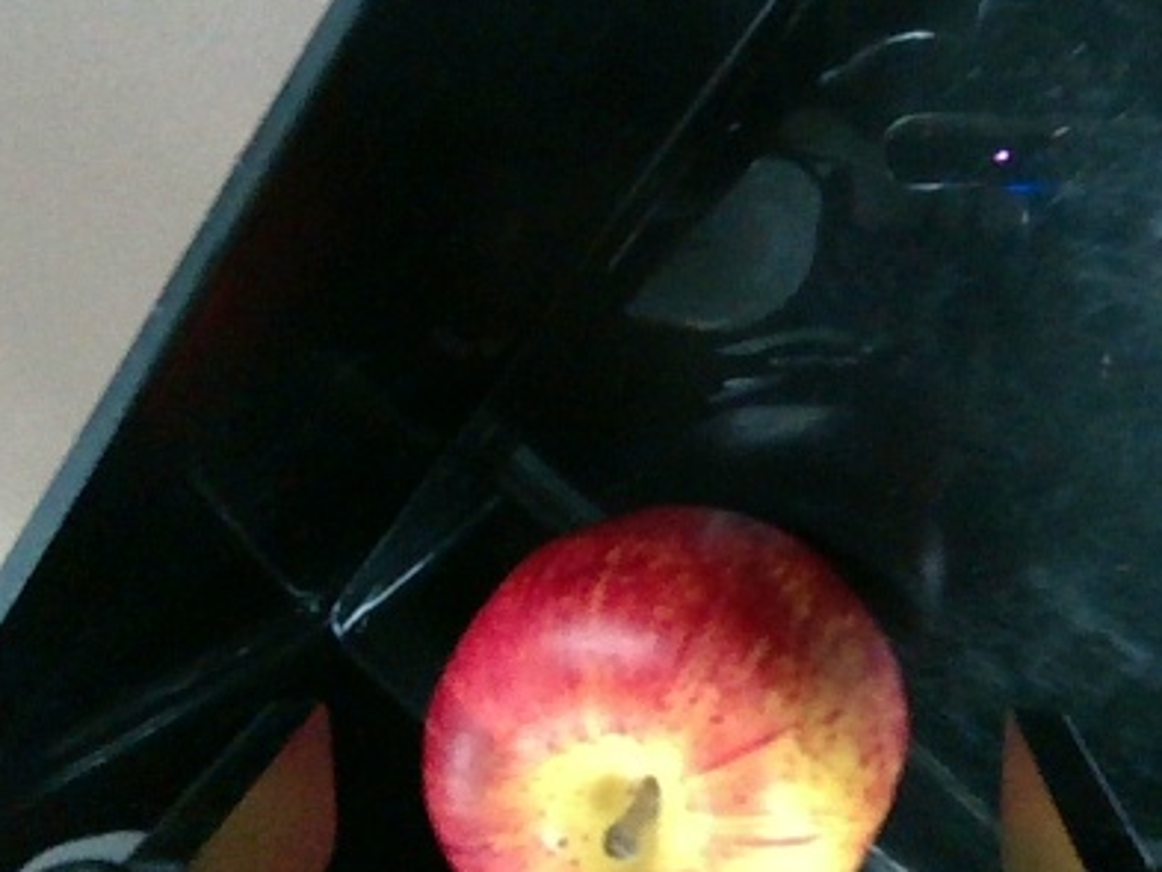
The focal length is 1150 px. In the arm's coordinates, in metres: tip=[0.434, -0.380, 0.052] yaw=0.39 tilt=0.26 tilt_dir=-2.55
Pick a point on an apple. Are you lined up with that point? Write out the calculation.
Apple: at (666, 752)
Going straight down, the gripper lands at: (667, 782)
Offset right in the image: about 0.004 m
Offset up in the image: about 0.010 m
Image right, in the arm's axes = (cos(yaw), sin(yaw)) = (cos(0.39), sin(0.39)) = (0.925, 0.380)
Image up, in the arm's axes = (-sin(yaw), cos(yaw)) = (-0.380, 0.925)
Move = offset right * image right + offset up * image up = 0.004 * (0.925, 0.380) + 0.010 * (-0.380, 0.925) = (0.000, 0.011) m
Goal = tip + move = (0.434, -0.380) + (0.000, 0.011) = (0.434, -0.369) m
Length of the move = sqrt(0.000^2 + 0.011^2) = 0.011 m
Lined up (within 0.02 m)? 0.011 < 0.02, so yes
